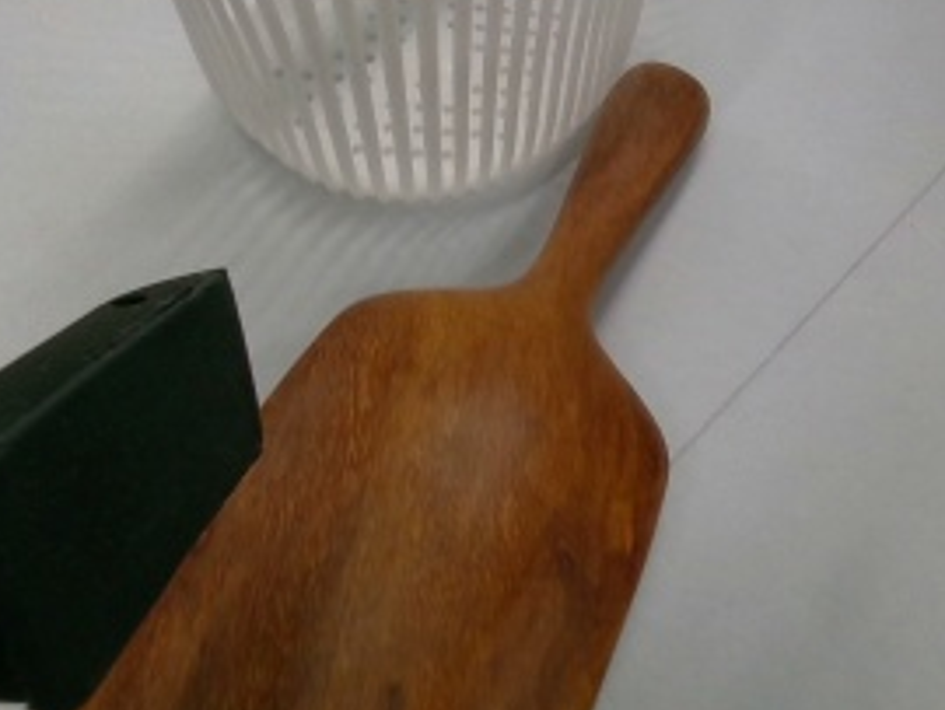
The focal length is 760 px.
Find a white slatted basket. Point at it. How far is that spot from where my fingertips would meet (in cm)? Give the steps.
Where the fingertips would meet: at (607, 334), depth ≈ 10.8 cm
White slatted basket: at (404, 68), depth ≈ 15.3 cm
Forward = object depth − fingertip depth = 15.3 − 10.8 = 4.5 cm
Right of the fingertips ≈ -3.9 cm
Down from the fingertips ≈ -5.6 cm
Straight-line distance = √(forward² + right² + down²) = √(4.5² + (-3.9)² + (-5.6)²) = 8.2 cm
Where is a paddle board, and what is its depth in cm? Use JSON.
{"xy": [446, 526], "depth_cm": 13.8}
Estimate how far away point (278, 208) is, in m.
0.206
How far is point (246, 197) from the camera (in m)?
0.206
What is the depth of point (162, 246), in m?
0.197
